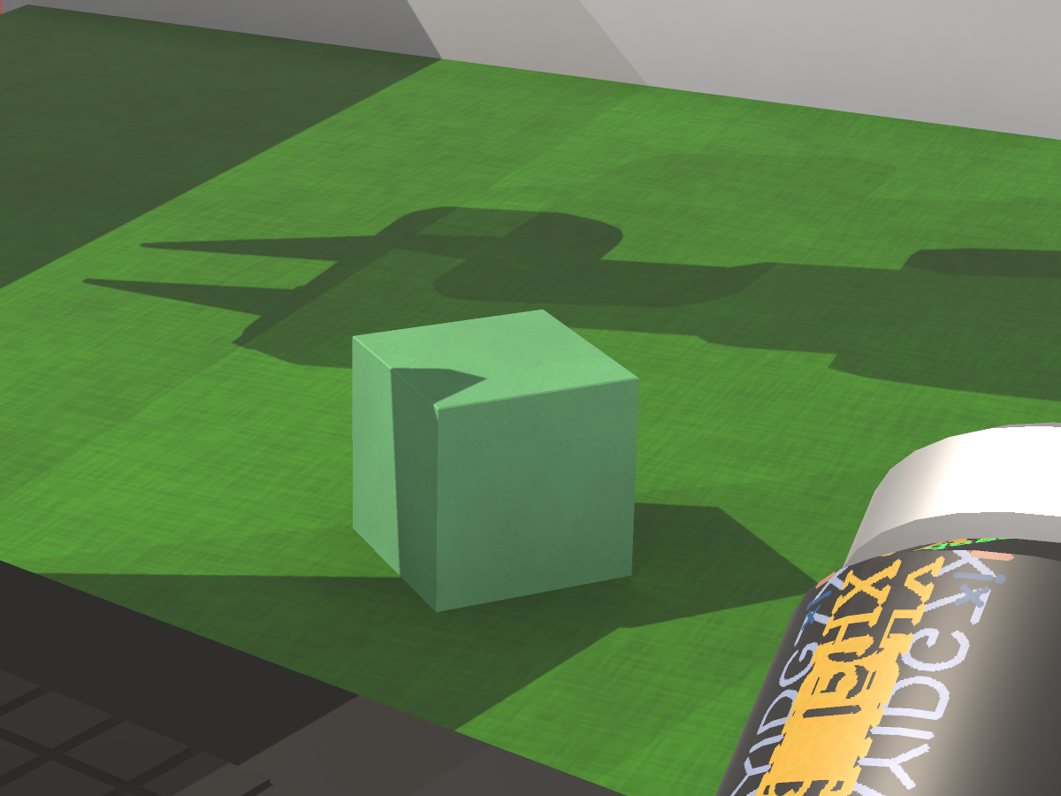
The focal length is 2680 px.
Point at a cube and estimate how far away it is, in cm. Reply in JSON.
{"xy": [493, 457], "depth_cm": 56.1}
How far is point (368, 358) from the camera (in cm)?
58.3
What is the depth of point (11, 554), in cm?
59.1
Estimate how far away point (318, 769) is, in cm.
48.2
